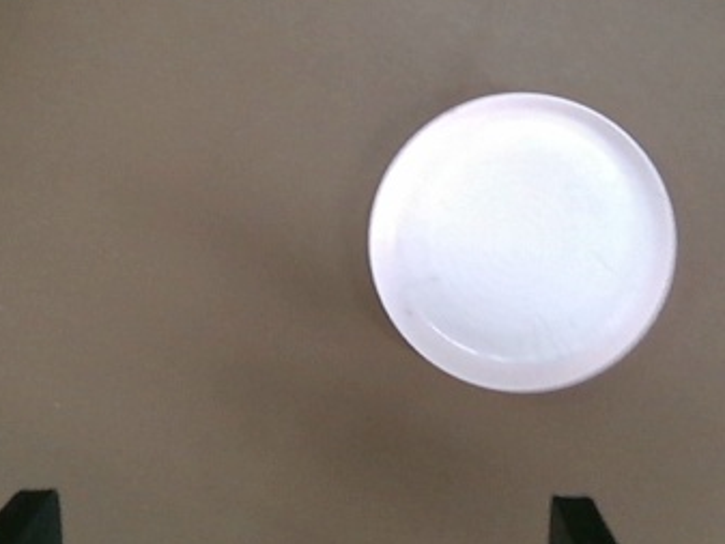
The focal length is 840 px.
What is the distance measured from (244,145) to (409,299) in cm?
14.7

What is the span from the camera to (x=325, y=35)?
0.522 meters

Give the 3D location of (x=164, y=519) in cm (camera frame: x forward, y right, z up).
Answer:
(59.4, -13.8, -17.2)

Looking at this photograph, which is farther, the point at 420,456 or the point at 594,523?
the point at 420,456

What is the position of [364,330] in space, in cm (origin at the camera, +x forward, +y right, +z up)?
(55.3, 0.2, -3.7)

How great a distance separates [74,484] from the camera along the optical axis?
59.8cm

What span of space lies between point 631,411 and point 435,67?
254 mm

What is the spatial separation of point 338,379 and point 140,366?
0.449ft

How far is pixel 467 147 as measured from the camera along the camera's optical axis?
1.695 ft

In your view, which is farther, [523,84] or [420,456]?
[420,456]

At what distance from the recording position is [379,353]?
21.83 inches

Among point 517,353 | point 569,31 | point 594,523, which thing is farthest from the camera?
point 517,353

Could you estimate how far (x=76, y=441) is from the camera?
1.942 feet

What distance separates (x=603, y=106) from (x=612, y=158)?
0.109ft

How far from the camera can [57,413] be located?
590 mm

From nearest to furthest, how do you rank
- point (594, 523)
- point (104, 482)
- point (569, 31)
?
point (594, 523), point (569, 31), point (104, 482)

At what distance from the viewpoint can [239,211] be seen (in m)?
0.549

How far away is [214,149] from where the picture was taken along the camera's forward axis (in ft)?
1.784

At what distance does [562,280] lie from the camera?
52.7 cm

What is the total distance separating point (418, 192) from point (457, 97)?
0.064 meters

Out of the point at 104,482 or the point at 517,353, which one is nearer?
the point at 517,353

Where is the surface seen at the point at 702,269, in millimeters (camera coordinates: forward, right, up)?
(519, 213, 2)

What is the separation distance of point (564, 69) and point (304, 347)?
9.66 inches
